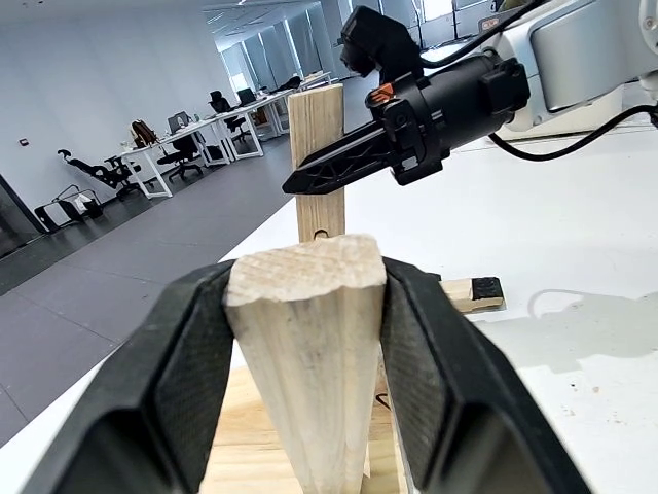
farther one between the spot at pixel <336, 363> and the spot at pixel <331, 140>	the spot at pixel <331, 140>
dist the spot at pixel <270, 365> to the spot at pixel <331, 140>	16.7 centimetres
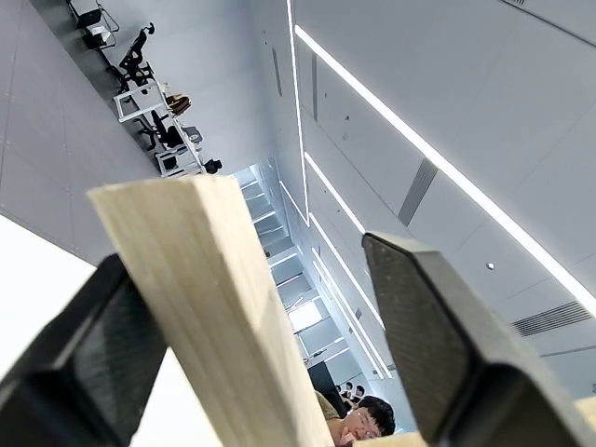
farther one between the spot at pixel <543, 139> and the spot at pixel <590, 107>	the spot at pixel <543, 139>
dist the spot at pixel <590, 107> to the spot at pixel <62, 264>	218.6 centimetres
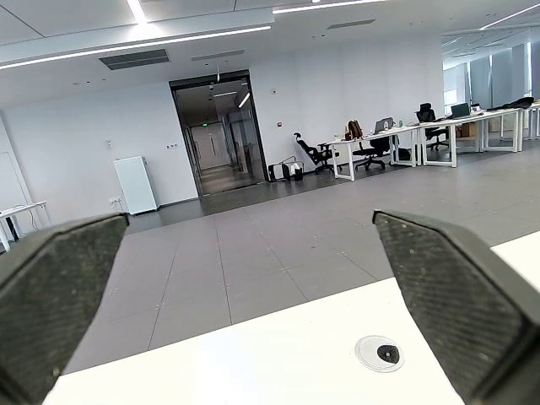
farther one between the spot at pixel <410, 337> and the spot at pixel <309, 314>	the spot at pixel <309, 314>
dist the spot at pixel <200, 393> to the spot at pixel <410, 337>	29.6 centimetres
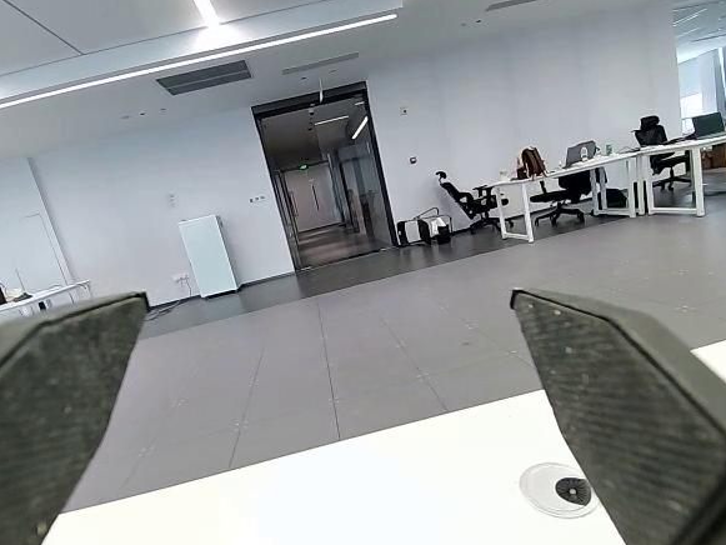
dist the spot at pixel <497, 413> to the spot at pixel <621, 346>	43.2 centimetres
